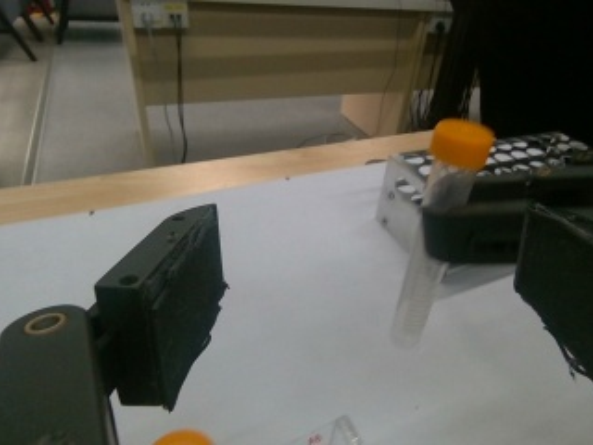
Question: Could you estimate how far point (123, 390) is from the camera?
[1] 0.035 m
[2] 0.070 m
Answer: 2

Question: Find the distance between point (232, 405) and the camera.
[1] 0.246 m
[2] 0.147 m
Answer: 1

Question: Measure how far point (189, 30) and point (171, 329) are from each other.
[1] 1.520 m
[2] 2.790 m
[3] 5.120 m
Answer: 1

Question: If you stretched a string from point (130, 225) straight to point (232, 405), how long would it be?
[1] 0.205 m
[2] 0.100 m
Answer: 1

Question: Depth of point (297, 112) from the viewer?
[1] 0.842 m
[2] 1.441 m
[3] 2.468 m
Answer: 3

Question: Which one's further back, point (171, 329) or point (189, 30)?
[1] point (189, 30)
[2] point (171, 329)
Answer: 1

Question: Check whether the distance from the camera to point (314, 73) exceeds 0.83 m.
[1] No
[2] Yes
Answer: 2

